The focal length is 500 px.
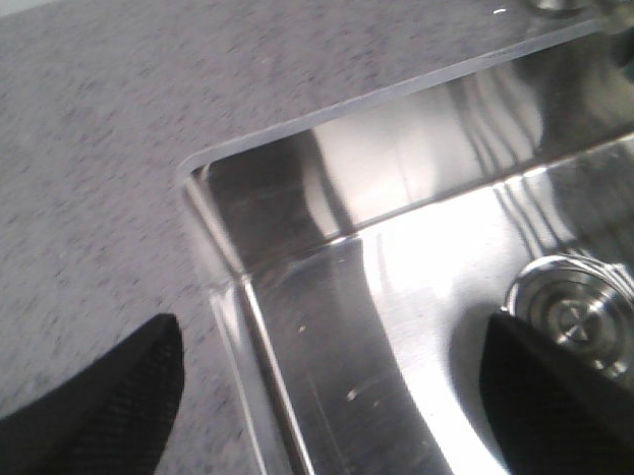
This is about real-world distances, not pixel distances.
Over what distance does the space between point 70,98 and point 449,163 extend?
318 mm

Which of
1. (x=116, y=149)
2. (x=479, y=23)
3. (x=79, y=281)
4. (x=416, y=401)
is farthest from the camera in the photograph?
(x=416, y=401)

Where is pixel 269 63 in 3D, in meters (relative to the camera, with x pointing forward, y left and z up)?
(0.347, 0.034, 0.122)

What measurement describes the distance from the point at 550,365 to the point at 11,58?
39.7 cm

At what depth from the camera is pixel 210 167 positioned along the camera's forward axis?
0.308 m

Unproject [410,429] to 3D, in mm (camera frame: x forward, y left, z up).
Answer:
(448, -81, -168)

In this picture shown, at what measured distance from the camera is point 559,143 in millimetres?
523

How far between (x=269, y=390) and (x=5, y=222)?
0.254 meters

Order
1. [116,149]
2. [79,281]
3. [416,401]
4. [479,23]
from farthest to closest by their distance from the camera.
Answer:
[416,401]
[479,23]
[116,149]
[79,281]

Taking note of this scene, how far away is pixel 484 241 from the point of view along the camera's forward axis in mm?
526

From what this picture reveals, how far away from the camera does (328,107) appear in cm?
32.1

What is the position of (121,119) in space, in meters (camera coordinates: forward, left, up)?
(0.327, 0.130, 0.079)

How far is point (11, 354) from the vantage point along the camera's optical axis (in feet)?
0.870

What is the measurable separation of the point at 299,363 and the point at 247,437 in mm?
215

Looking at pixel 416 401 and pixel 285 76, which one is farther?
pixel 416 401

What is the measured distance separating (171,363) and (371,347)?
0.380 m

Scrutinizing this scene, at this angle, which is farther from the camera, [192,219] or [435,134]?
[435,134]

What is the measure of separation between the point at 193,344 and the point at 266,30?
9.07 inches

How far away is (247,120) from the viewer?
0.327 metres

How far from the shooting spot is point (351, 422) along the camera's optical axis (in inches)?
17.45

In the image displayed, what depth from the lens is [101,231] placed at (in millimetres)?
294

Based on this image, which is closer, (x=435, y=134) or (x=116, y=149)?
(x=116, y=149)

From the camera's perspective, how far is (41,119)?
32.7 cm
